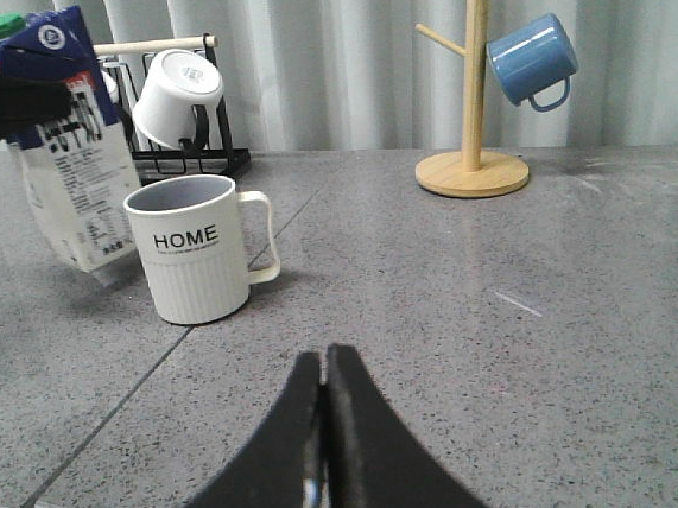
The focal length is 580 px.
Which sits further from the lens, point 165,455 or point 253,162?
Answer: Point 253,162
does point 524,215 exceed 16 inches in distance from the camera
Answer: Yes
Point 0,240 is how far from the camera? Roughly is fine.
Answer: 25 inches
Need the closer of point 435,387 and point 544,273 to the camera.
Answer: Point 435,387
